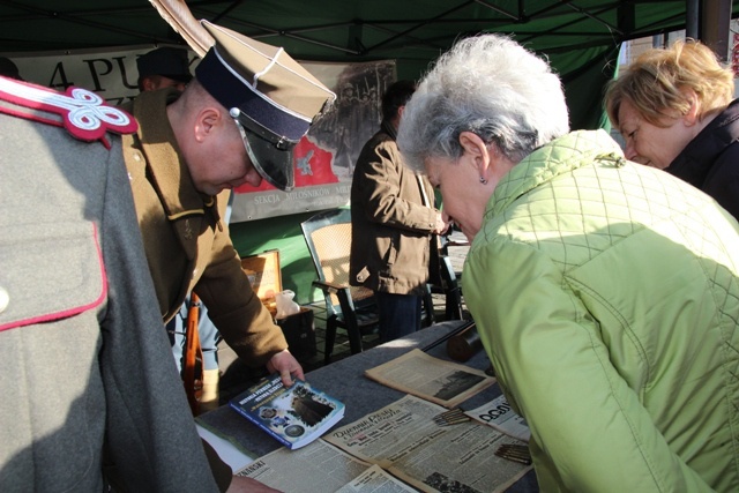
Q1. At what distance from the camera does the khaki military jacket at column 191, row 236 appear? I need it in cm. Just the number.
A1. 147.9

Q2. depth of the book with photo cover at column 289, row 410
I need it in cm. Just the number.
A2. 160.2

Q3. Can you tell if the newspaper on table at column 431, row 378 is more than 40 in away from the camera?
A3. Yes

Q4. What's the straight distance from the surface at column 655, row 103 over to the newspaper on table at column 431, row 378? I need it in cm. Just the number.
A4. 94.6

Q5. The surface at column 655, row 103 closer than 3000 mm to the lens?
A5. Yes

